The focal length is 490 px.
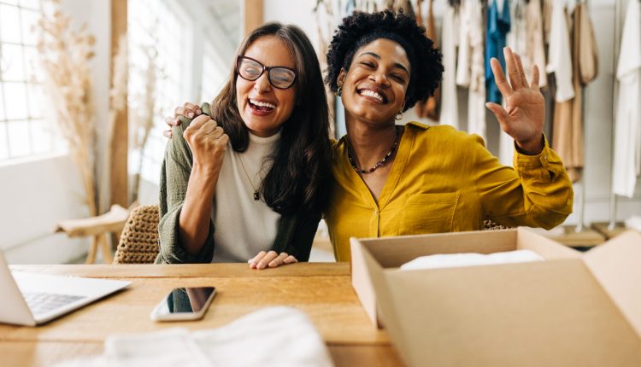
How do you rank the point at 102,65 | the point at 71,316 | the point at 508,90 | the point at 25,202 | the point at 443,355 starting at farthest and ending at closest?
the point at 102,65
the point at 25,202
the point at 508,90
the point at 71,316
the point at 443,355

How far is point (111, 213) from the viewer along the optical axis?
3.31 m

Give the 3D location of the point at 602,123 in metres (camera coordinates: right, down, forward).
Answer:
(2.16, -0.46, 3.74)

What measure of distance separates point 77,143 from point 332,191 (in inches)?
96.7

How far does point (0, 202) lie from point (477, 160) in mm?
2799

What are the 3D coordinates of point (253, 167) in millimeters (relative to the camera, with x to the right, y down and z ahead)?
(-238, -56, 1728)

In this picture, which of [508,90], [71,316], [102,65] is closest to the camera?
[71,316]

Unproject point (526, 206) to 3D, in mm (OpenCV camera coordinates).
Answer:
(679, 75, 1607)

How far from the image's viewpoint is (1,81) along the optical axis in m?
3.16

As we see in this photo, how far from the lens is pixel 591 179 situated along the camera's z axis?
12.4 ft

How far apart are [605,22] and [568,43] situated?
2.26 feet

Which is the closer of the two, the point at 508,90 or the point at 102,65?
the point at 508,90

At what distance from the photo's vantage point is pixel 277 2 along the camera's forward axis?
3.78m

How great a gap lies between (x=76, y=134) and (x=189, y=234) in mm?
2354

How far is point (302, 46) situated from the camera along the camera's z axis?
5.53ft

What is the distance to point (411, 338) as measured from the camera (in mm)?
633

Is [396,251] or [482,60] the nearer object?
[396,251]

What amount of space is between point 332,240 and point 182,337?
1.08 metres

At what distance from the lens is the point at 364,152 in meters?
1.75

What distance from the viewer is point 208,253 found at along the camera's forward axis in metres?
1.58

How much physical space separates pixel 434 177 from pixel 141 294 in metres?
1.01

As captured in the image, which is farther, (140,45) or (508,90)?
(140,45)

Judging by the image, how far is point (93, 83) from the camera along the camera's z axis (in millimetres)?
3771
